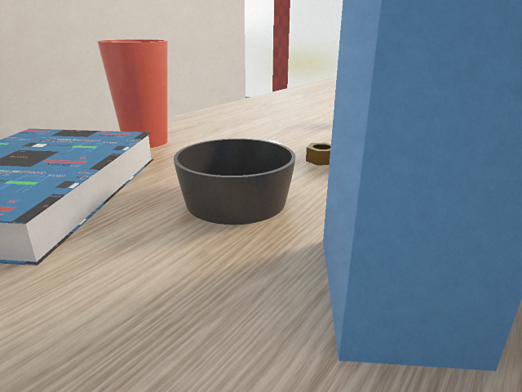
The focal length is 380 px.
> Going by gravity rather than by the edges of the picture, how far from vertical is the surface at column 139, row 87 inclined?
6°.
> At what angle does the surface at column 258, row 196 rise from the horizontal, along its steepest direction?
80°.
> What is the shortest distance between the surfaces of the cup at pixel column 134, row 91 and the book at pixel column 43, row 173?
3cm.
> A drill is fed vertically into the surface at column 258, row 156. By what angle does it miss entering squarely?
81°.
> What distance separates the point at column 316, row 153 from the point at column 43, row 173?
22cm.
